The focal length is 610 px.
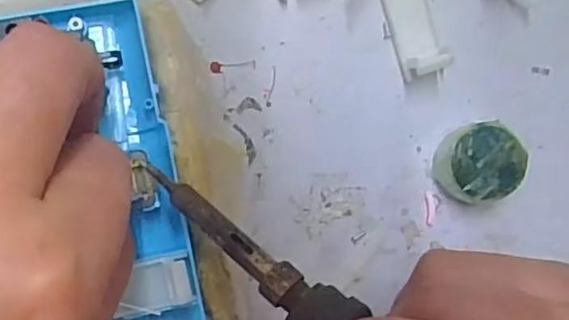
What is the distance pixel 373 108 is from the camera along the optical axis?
0.883 ft

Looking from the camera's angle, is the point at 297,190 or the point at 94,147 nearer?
the point at 94,147

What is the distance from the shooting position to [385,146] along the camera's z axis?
0.270m

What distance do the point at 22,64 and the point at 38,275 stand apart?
0.046 m

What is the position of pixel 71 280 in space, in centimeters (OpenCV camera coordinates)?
(-4.5, 2.6, 12.4)

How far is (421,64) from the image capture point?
0.256 m

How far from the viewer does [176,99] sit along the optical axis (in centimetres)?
21.6

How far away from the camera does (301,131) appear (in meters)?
0.263

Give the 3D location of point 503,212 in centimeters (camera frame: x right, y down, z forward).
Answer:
(9.5, 2.4, 27.9)

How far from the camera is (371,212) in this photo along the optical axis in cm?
26.9

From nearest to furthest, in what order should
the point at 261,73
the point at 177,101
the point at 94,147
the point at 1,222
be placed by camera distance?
the point at 1,222, the point at 94,147, the point at 177,101, the point at 261,73

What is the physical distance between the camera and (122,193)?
150mm

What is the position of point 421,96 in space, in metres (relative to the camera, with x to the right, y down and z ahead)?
(0.057, -0.026, 0.273)

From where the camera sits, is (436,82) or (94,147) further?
(436,82)

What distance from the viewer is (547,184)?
0.930 feet

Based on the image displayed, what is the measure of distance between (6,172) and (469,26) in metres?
0.211

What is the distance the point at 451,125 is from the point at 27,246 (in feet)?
0.658

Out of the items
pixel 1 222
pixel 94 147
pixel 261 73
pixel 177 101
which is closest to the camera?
pixel 1 222

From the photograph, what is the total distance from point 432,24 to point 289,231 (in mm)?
105

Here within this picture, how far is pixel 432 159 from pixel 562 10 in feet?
0.274

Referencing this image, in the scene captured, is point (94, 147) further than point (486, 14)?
No

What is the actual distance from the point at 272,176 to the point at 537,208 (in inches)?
4.70

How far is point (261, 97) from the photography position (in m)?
0.260
